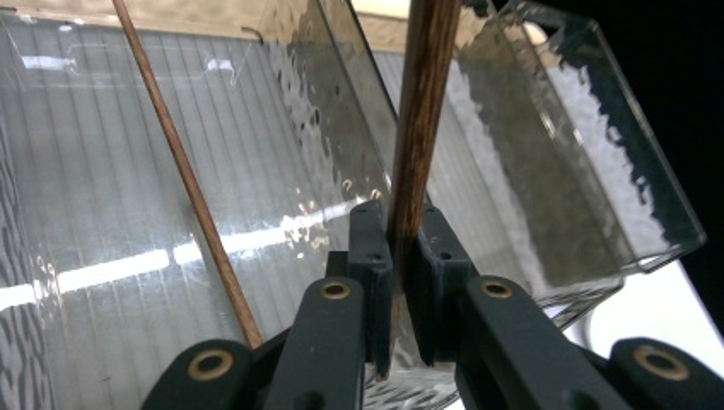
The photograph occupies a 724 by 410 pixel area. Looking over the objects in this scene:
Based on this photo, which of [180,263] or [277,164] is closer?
[180,263]

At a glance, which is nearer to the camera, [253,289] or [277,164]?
[253,289]

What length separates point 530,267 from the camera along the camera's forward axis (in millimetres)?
326

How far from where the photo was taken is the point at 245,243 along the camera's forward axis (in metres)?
0.214

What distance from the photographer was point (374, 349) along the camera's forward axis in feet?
0.262

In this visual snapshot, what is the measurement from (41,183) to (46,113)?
39 millimetres

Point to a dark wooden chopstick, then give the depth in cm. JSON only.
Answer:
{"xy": [422, 128], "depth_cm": 7.3}

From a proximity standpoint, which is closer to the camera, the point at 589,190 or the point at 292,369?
the point at 292,369

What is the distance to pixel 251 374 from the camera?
5.7 cm

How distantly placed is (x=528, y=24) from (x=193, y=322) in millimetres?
418

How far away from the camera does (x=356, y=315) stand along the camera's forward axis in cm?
6.4

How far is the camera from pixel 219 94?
239 millimetres

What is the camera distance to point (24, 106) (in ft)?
0.603

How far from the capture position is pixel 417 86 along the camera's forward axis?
6.8 centimetres

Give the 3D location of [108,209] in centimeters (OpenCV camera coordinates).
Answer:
(-12.8, 0.2, 18.6)

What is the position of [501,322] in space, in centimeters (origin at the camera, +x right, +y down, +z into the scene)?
(2.3, 1.9, 6.2)

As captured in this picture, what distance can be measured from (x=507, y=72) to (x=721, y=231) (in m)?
0.433

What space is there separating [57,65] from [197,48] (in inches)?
3.02
